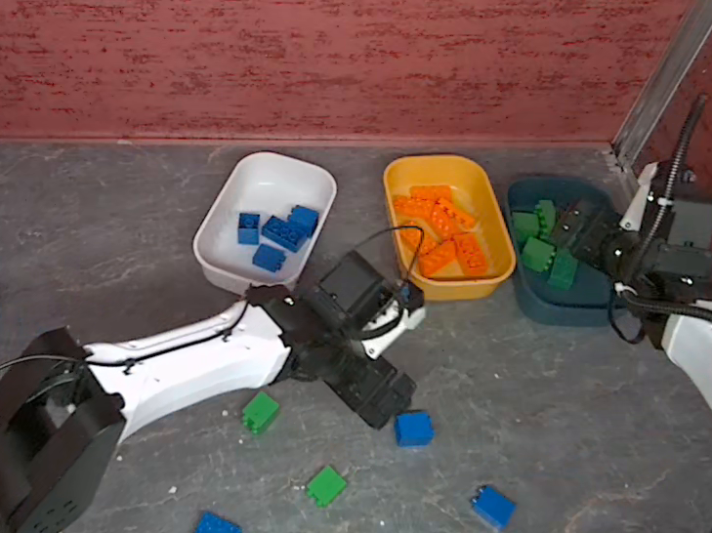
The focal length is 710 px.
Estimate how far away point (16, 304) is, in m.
1.03
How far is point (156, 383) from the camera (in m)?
0.52
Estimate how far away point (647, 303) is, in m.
0.65
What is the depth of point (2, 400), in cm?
50.5
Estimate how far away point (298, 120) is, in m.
1.24
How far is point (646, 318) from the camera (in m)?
0.66
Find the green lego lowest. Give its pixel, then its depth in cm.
(328, 485), 85.9 cm
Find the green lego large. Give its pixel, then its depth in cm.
(260, 410), 90.4 cm
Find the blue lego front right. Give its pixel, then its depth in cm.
(493, 506), 85.6 cm
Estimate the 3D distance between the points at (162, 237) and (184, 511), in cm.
41.8
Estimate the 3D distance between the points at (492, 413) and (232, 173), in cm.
51.2
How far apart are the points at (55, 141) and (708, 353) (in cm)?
103.1
